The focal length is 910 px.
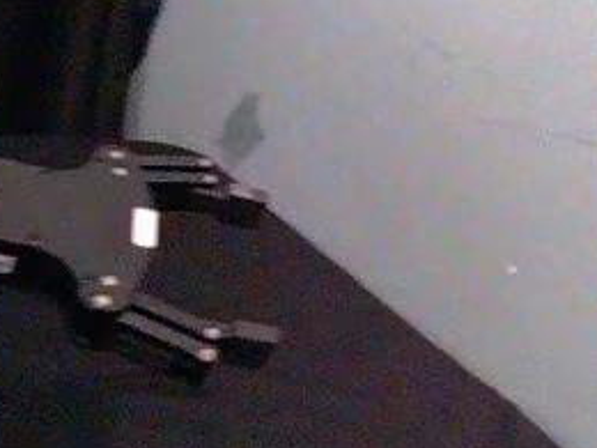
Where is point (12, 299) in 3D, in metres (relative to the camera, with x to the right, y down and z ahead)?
(-0.170, 0.045, 0.537)

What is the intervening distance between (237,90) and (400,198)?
0.794 feet

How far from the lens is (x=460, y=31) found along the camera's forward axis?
602 millimetres

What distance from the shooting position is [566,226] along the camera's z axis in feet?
1.757

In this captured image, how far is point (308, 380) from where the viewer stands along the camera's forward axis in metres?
0.536

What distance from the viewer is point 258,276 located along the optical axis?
65.5 cm

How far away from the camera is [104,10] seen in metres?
0.926

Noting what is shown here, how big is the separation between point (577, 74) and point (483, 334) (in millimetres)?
175

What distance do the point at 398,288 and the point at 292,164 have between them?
0.162 meters

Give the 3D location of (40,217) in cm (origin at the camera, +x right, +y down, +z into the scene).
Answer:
(-9.6, -0.2, 33.7)

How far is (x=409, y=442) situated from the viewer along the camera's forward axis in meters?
0.497

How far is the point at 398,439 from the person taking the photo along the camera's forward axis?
19.58 inches

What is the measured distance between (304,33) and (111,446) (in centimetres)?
41.8

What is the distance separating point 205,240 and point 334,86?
15.7 centimetres

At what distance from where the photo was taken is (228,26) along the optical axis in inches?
33.03

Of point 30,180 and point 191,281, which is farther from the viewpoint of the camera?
point 191,281

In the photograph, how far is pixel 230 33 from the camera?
835mm

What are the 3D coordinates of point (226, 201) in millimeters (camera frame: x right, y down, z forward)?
(-31, -10, 387)

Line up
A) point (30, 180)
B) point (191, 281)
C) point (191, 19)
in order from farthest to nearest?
1. point (191, 19)
2. point (191, 281)
3. point (30, 180)

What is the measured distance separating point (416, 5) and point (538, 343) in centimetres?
24.8

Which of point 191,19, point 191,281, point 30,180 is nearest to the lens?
point 30,180
